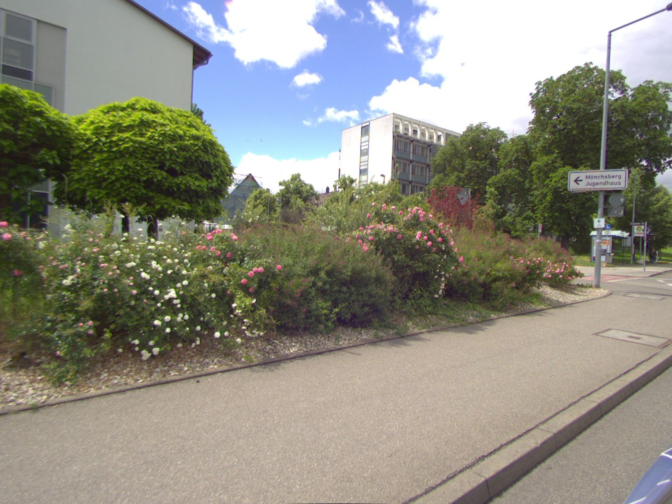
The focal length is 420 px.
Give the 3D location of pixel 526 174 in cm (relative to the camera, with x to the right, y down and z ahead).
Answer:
(2003, -785, 4357)

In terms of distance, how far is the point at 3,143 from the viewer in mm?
7635

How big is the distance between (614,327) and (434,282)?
3.20 meters

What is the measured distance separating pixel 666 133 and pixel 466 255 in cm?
3915

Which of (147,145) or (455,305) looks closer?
(455,305)

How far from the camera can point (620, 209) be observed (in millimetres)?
47255

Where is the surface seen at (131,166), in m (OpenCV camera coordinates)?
(-4.08, -1.64, 8.35)

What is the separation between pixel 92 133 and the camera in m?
8.34

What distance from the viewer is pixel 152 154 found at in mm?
8579

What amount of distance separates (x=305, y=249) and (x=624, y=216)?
53.4m

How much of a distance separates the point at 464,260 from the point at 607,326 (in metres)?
2.66

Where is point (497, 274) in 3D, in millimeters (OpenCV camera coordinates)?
(3347, 454, 8633)

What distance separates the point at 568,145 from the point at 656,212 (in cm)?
1443

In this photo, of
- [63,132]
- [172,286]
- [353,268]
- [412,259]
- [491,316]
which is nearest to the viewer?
[172,286]

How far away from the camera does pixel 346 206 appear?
869 centimetres

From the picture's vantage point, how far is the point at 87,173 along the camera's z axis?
8.43 meters

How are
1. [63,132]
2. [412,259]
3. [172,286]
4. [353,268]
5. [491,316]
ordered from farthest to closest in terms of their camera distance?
[63,132]
[491,316]
[412,259]
[353,268]
[172,286]

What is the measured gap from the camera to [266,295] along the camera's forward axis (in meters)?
5.34

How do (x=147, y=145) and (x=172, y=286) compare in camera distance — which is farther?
(x=147, y=145)

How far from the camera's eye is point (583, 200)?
41.4m

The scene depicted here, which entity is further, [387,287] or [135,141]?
[135,141]

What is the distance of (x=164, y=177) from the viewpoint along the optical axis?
341 inches

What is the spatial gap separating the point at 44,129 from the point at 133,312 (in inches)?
233
